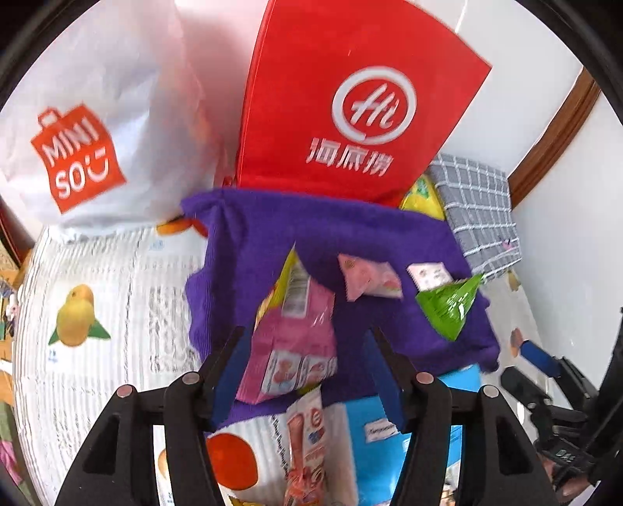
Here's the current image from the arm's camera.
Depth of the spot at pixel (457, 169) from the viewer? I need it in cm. 34.0 cm
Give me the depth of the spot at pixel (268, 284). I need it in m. 0.224 m
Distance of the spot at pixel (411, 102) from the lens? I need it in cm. 16.9 cm
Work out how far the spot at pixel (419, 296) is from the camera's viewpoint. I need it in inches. 10.5 in
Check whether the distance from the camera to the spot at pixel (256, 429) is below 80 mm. Nope
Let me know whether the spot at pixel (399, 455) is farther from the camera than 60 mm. Yep
